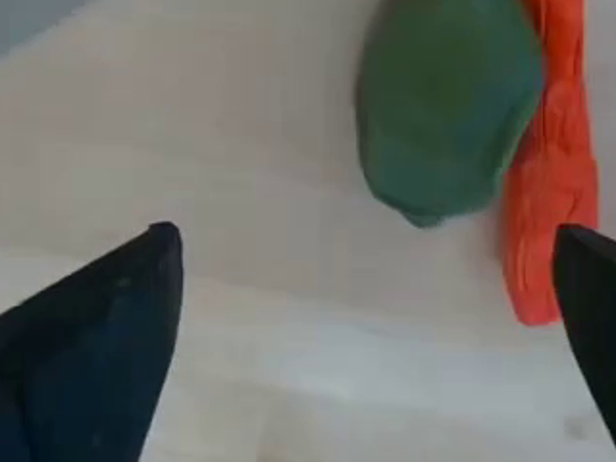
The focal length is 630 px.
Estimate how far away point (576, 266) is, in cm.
9.9
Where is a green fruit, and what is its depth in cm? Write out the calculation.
Position in the image: (453, 66)
Opposite edges: (364, 54), (523, 127)
Apparent size = √((523 − 364)² + (127 − 54)²) = 175 px
Actual size ≈ 4.3 cm
Depth = focal length × actual size / apparent size = 630 × 4.3 / 175 = 15.5 cm
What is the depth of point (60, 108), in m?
0.20
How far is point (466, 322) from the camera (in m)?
0.22
